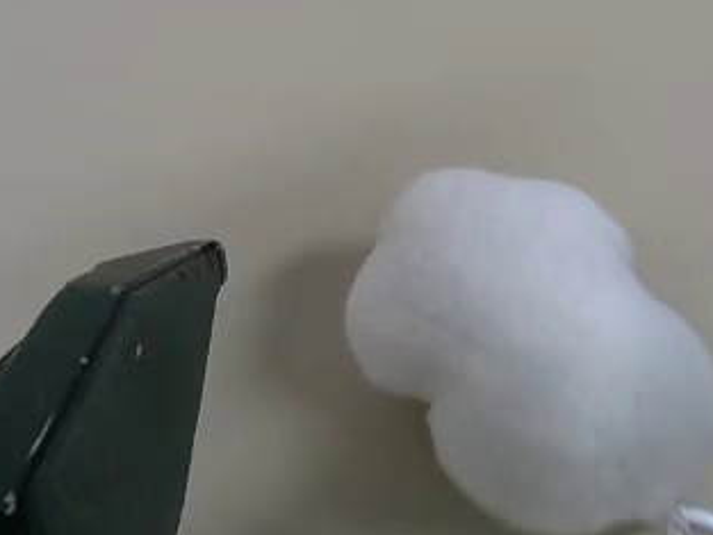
Between pixel (187, 349) and pixel (399, 221), how far is it?
(1) 2.8 cm
(2) 4.7 cm
(3) 7.9 cm
(4) 13.3 cm
-> (2)
How far from the camera would you say the white pom-pom located at (534, 344) is?
(1) 6.6 cm
(2) 3.8 cm
(3) 11.6 cm
-> (3)
Of pixel (187, 349) and pixel (445, 394), which sits deeper in the scene?
(1) pixel (187, 349)
(2) pixel (445, 394)
-> (2)
